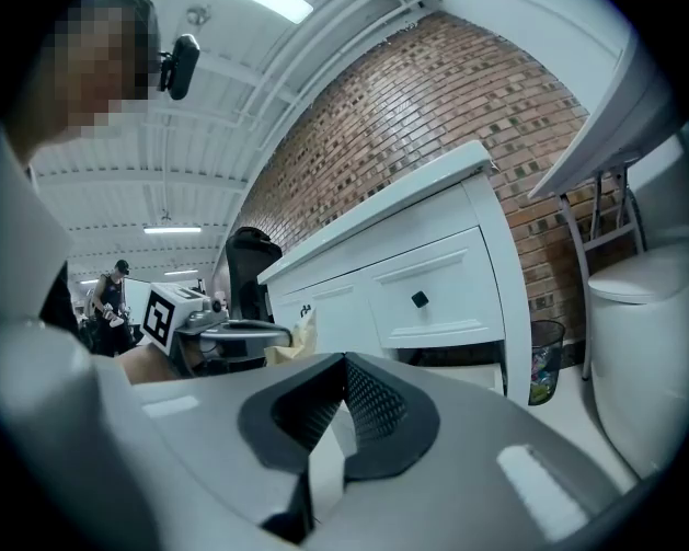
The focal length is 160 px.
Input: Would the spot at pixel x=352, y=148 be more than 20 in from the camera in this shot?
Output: Yes.
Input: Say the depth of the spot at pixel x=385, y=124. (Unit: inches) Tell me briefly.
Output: Somewhere near 30.1 in.
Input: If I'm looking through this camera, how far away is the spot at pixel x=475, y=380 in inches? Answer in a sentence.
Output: The spot at pixel x=475, y=380 sits about 11.0 in away.
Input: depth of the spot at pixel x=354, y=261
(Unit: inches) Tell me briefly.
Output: Looks like 17.8 in.
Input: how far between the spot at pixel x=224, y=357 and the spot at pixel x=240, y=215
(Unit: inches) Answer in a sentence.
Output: They're about 130.1 in apart.
